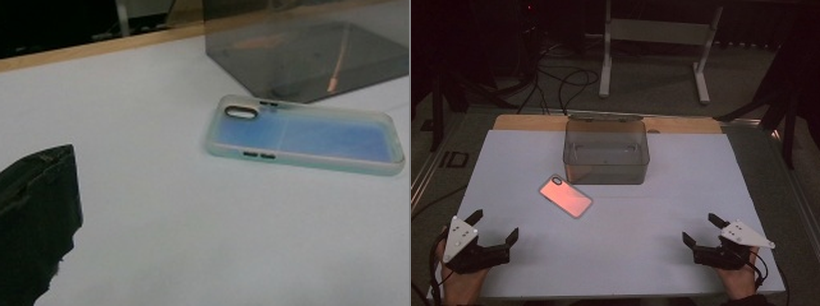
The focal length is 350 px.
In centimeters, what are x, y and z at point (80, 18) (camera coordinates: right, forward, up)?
(-55.5, 157.8, 60.8)

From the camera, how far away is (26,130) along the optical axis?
0.31 metres

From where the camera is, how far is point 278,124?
294 millimetres

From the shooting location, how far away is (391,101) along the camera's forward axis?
0.32 metres

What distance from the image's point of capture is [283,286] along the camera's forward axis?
18.4cm

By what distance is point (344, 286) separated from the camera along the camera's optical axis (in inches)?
7.18

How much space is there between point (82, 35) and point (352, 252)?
1.69 metres

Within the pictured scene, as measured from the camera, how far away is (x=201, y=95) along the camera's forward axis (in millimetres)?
345

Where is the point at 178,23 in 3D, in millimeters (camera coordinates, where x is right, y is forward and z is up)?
(-37, 506, 189)

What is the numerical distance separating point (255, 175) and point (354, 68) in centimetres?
15.6

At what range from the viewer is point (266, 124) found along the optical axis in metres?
0.29

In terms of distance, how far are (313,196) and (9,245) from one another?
20.1cm

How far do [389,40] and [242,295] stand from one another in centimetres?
27.0

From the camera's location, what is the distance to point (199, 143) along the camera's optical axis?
283 mm

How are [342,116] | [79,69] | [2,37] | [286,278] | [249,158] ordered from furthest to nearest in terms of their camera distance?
[2,37] > [79,69] > [342,116] > [249,158] > [286,278]

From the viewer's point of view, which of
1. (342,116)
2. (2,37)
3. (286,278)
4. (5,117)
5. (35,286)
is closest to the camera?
(35,286)

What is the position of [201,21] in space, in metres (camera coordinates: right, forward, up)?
(-0.004, 0.506, 0.192)

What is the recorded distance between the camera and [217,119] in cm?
30.6

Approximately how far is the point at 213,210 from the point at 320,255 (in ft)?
0.23

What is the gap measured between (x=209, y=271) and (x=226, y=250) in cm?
1.7

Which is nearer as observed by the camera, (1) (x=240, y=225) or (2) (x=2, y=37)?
(1) (x=240, y=225)

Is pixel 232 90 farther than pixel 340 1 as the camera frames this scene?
Yes
